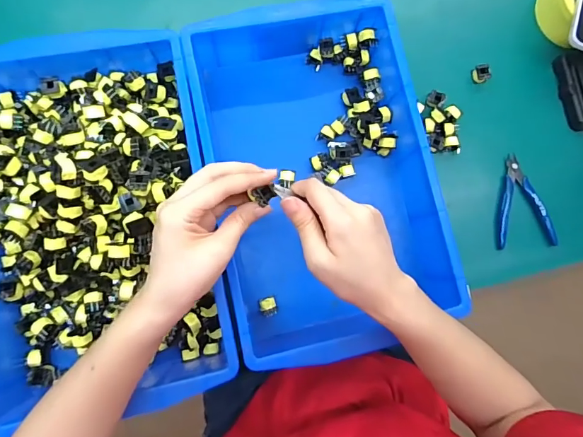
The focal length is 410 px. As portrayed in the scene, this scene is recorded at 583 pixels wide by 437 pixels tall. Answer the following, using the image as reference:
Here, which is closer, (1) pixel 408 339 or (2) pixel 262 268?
(1) pixel 408 339

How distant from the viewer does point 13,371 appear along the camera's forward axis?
42.8cm

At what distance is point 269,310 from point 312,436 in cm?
13.4

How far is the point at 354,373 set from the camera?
0.528 metres

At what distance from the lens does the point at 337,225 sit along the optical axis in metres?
0.317

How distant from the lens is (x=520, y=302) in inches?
71.81

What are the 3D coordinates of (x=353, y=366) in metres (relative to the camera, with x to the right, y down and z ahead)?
(0.080, 0.187, 0.533)

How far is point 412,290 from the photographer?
353mm

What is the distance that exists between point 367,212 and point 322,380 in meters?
0.288

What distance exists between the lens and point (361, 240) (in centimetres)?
32.4

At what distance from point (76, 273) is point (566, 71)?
634mm

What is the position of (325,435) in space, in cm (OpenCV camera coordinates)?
(3.1, 18.9, 37.1)

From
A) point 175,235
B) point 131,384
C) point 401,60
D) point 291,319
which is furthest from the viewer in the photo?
point 291,319

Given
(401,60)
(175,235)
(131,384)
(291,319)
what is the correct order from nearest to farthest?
1. (175,235)
2. (131,384)
3. (401,60)
4. (291,319)

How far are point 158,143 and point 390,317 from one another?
0.882ft

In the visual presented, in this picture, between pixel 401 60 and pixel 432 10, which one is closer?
pixel 401 60

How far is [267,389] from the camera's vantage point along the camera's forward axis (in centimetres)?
55.9

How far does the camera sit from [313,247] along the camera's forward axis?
32.9 centimetres

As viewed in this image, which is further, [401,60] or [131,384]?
[401,60]

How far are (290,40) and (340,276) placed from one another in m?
0.307

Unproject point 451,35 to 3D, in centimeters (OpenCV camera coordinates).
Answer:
(21.4, -24.4, 52.2)

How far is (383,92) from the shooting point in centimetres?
48.0

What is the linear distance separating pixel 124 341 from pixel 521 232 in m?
0.462
